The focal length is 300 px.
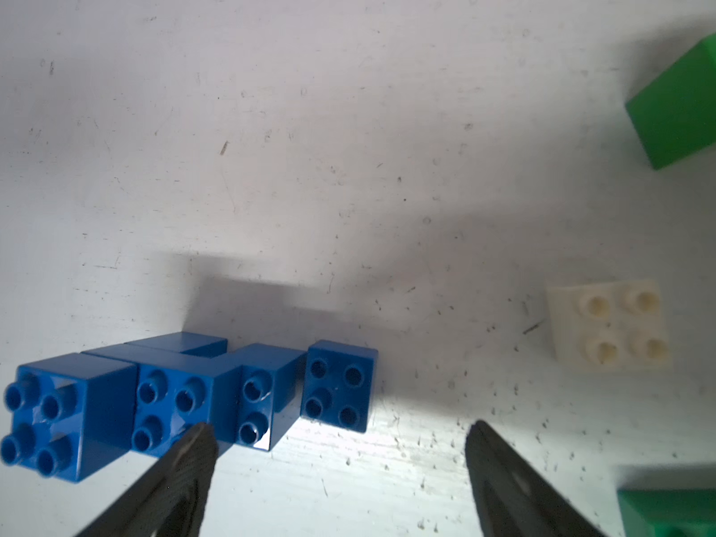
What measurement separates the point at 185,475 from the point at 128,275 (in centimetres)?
15.1

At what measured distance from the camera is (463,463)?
0.480 ft

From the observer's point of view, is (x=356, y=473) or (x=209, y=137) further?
(x=209, y=137)

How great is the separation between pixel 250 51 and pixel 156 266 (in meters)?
0.134

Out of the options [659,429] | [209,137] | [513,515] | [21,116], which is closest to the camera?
[513,515]

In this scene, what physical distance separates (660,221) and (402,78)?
13.3 cm

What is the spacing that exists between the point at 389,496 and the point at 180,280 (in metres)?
0.158

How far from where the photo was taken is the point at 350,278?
0.159 metres

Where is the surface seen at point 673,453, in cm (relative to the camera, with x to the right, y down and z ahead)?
(13.1, 7.2, 13.4)

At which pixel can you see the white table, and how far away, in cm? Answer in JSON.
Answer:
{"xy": [332, 140], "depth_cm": 16.5}

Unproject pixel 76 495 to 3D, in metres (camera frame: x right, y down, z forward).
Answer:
(-0.176, 0.132, 0.180)

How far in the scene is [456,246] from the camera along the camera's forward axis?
0.498 ft

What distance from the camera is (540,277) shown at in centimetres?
14.5

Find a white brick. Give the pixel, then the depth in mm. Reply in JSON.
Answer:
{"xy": [608, 325], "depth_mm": 121}

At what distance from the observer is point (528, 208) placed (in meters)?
0.148

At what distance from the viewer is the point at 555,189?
146 mm

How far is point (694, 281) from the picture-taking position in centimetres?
13.6

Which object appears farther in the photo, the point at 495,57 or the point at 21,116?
the point at 21,116

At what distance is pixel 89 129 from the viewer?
19.3 cm
